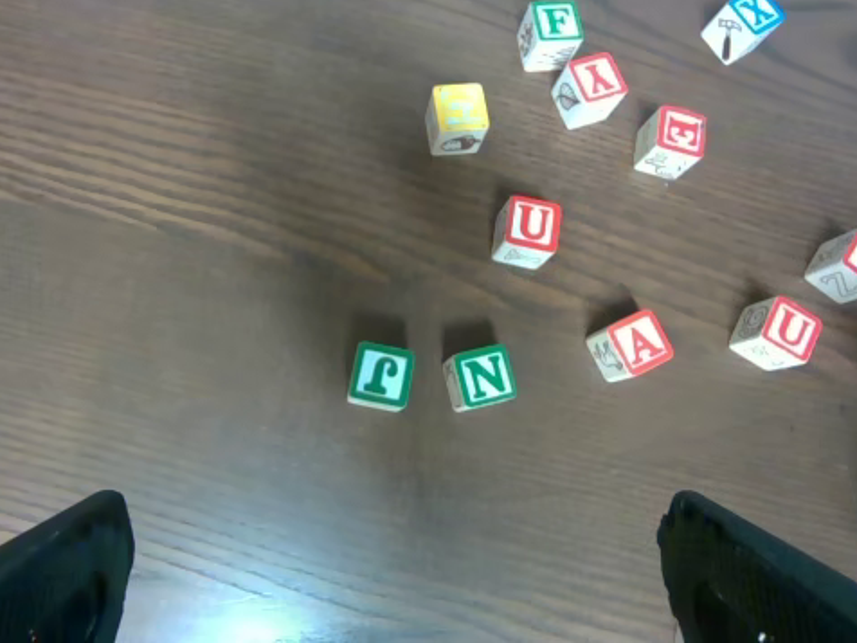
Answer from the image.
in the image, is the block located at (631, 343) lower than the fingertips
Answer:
No.
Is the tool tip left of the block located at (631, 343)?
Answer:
Yes.
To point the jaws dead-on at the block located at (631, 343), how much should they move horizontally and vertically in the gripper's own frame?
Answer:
0.133 m right, 0.081 m down.
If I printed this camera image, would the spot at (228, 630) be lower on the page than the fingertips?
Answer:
Yes.
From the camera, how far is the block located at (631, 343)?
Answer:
Approximately 0.322 m.
